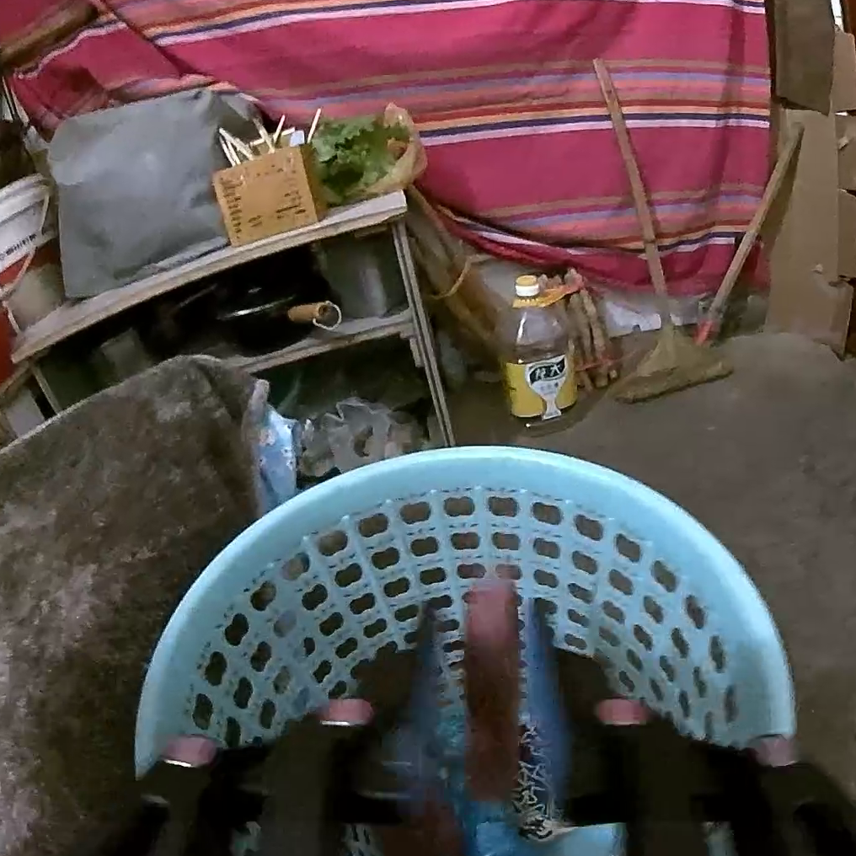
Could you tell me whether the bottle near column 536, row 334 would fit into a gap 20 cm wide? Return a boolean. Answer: True
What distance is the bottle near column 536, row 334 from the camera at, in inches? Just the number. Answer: 39.9
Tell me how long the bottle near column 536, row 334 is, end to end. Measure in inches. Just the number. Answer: 12.9
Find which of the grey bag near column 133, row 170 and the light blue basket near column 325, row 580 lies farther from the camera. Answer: grey bag
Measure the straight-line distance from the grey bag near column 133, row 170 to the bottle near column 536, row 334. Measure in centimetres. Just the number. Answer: 83.1
